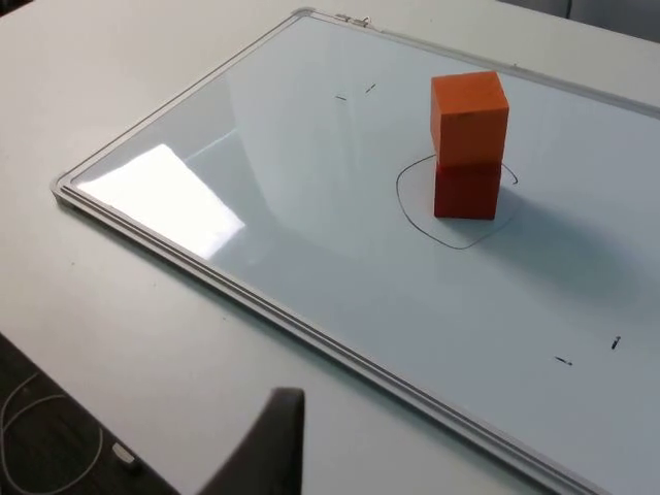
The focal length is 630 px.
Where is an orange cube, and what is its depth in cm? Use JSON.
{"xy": [470, 114], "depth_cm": 45.3}
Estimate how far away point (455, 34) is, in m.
0.739
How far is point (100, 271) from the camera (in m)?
0.529
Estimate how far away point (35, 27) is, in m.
0.837
